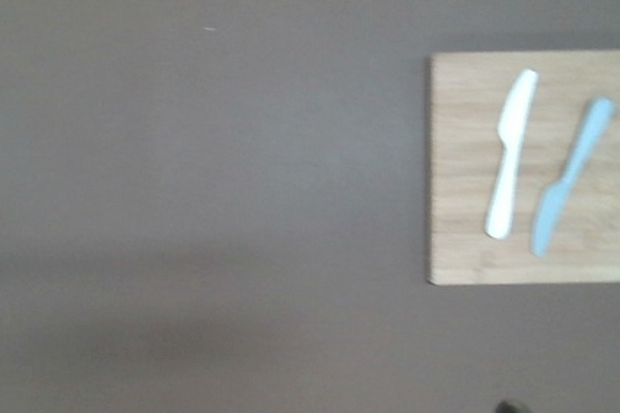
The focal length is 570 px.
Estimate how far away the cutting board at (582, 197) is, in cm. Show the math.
Real size ≈ 23.7 cm
Endpoints: (581, 51), (584, 280)
Size in pixels = √((584 - 581)² + (280 - 51)²) = 229 px
Distance from the camera = focal length × real size / size in pixels = 570 × 23.7 / 229 = 59.0 cm
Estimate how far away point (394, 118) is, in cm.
58.7
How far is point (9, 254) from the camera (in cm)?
59.9
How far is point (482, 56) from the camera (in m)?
0.572
